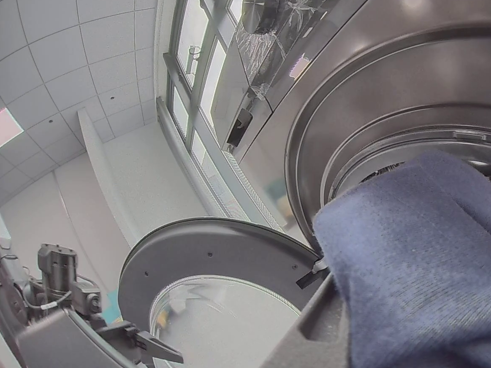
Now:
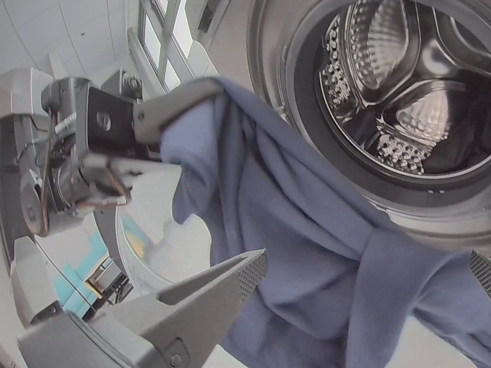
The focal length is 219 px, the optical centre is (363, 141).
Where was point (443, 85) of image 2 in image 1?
[488, 178]
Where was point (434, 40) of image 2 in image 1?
hidden
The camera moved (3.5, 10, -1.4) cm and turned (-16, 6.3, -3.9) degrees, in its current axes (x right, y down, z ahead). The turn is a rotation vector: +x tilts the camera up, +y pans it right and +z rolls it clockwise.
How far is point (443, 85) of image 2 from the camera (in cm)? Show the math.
Match in image 1: (488, 178)
Lens distortion: too large to triangulate
Depth by eye ≈ 47.4 cm
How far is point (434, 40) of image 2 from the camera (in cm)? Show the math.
Match in image 1: hidden, so can't triangulate
Depth by eye ≈ 42.2 cm
